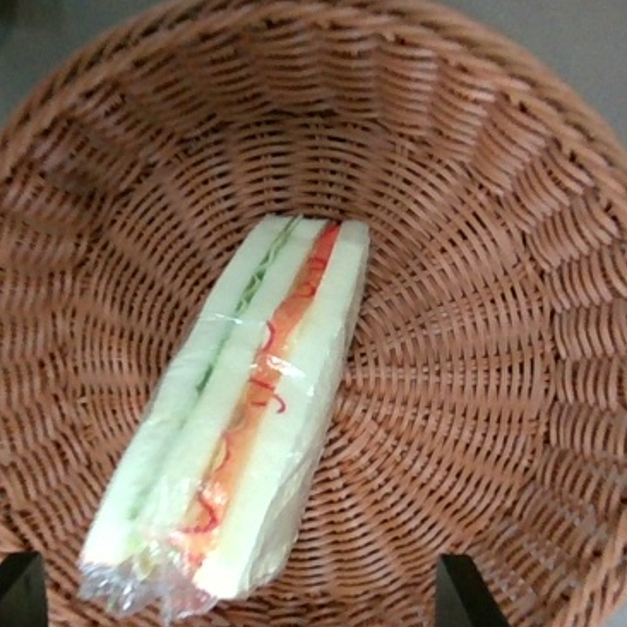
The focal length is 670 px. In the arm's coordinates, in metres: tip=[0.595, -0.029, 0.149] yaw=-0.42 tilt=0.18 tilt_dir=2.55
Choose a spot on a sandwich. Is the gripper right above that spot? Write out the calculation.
Sandwich: pixel (233, 420)
Going straight down, the gripper lands at: (280, 499)
Gap right in the picture ≈ -0.016 m
Gap up in the picture ≈ 0.024 m
Picture right, in the arm's axes = (cos(yaw), sin(yaw)) = (cos(-0.42), sin(-0.42)) = (0.913, -0.408)
Picture up, in the arm's axes = (-sin(yaw), cos(yaw)) = (0.408, 0.913)
Move = gap right × picture right + gap up × picture up = -0.016 × (0.913, -0.408) + 0.024 × (0.408, 0.913) = (-0.005, 0.028) m
New position = tip + move = (0.595, -0.029) + (-0.005, 0.028) = (0.590, -0.001) m
Distance to move = √((-0.005)² + 0.028²) = 0.028 m
Lined up (within 0.02 m)? 0.028 ≥ 0.02, so no
